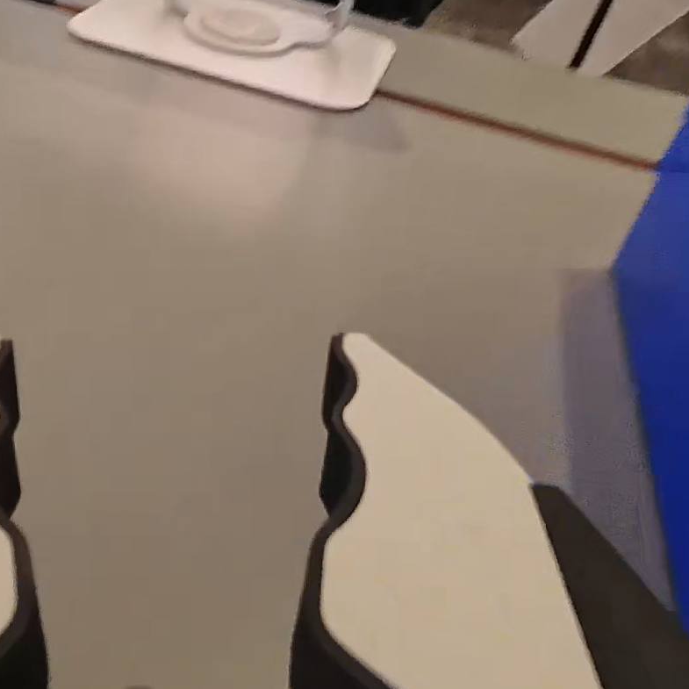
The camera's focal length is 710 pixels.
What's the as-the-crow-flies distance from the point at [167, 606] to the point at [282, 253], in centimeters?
20.0

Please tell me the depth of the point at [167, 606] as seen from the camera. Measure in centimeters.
19.7

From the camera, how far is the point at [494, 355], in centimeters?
33.7

